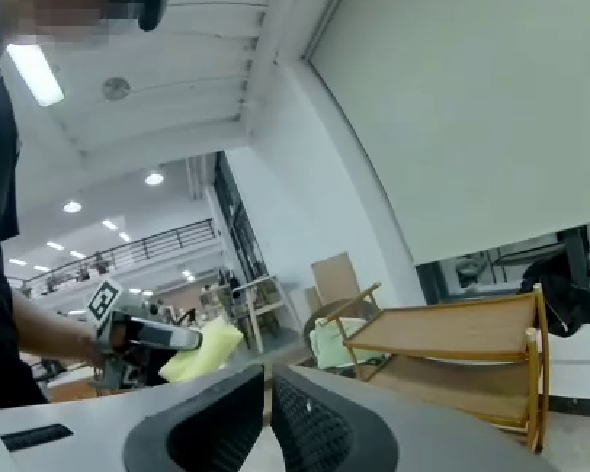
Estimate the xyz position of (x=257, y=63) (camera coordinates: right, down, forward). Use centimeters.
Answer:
(-29.5, -159.2, 174.0)

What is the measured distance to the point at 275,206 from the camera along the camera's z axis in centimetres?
254.7

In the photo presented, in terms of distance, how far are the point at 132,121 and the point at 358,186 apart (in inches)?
86.52

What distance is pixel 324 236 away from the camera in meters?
1.826

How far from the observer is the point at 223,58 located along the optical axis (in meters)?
1.629

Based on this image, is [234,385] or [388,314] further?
[388,314]

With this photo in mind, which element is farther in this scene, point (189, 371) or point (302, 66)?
point (302, 66)

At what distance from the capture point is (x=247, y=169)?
9.999ft

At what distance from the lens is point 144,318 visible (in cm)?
25.8

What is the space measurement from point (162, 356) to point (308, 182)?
5.645 ft

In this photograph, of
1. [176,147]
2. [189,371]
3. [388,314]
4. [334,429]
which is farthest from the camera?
[176,147]

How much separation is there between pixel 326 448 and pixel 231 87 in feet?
8.591

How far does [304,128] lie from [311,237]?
0.932 metres

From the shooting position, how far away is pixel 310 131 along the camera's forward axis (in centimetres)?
158.3

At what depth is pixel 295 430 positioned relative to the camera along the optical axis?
73 millimetres

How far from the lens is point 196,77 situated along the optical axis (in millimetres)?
1695

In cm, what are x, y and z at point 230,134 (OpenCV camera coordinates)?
(-73.7, -121.9, 243.1)
